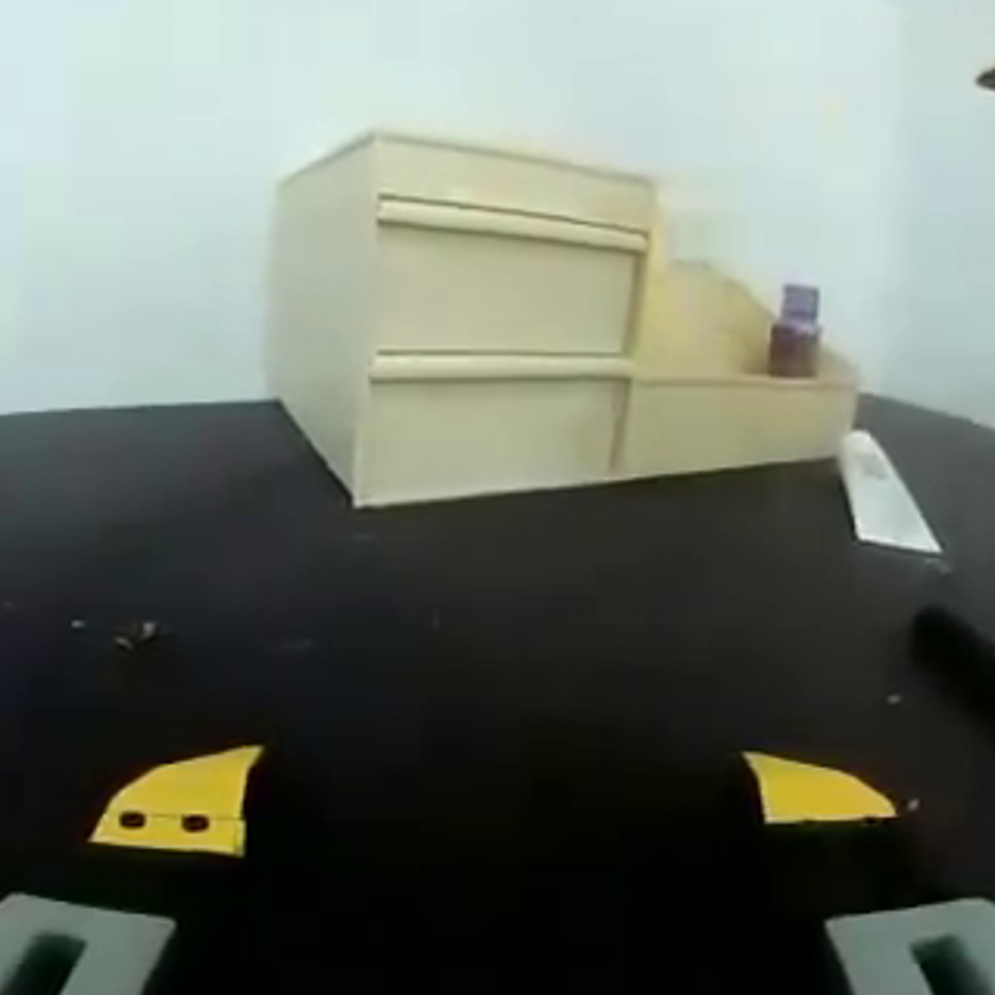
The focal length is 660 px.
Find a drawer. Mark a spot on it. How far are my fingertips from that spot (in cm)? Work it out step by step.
Where the fingertips would meet: at (470, 718), depth ≈ 12.4 cm
Drawer: at (466, 279), depth ≈ 25.5 cm
Forward = object depth - fingertip depth = 25.5 - 12.4 = 13.1 cm
Right of the fingertips ≈ -0.4 cm
Down from the fingertips ≈ -12.3 cm
Distance = sqrt(forward^2 + right^2 + down^2) = sqrt(13.1^2 + (-0.4)^2 + (-12.3)^2) = 18.0 cm
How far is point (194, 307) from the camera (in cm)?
39.7
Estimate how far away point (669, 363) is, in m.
0.40
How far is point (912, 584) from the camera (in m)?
0.22
